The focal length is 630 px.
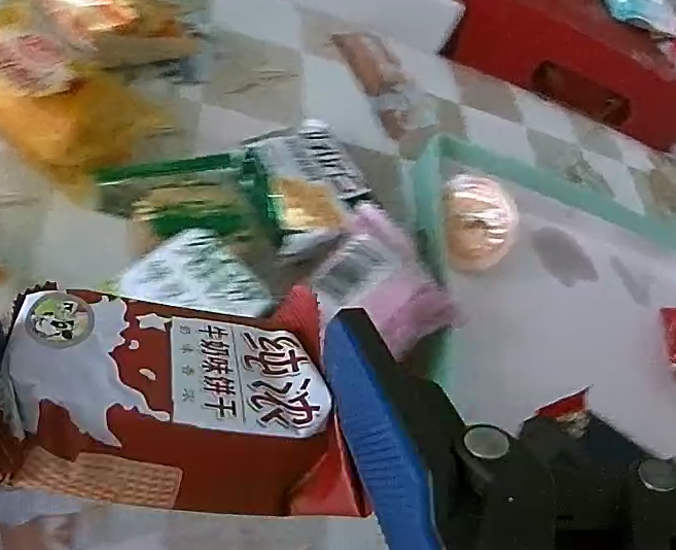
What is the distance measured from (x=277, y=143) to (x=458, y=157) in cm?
12.3

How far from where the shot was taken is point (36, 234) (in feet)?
0.777

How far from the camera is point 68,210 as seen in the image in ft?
0.821

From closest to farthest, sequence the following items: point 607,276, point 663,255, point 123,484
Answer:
1. point 123,484
2. point 607,276
3. point 663,255

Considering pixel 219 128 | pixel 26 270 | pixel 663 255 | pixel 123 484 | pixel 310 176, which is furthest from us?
pixel 663 255

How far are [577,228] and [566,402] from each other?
22.2 cm

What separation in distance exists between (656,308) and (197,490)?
389mm

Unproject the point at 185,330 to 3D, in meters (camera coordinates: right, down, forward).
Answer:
(-0.027, 0.010, 0.110)

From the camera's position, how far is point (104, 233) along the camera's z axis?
0.830 ft

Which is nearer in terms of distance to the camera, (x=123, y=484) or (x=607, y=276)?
(x=123, y=484)

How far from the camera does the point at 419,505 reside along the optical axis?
84 millimetres

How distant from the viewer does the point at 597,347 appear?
356mm

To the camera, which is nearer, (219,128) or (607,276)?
(219,128)

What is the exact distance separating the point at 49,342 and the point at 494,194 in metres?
0.261

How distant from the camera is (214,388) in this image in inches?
4.28

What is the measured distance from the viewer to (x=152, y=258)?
0.212m

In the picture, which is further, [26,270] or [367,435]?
[26,270]

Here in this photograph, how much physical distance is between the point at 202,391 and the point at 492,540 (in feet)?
0.185

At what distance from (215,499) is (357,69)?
1.111ft

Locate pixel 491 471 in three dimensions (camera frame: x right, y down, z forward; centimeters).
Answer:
(2.3, 2.8, 8.6)

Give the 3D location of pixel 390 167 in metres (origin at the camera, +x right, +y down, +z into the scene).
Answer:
(0.031, -0.061, 0.367)

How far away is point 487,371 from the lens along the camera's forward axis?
307 millimetres

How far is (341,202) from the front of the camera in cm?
29.2
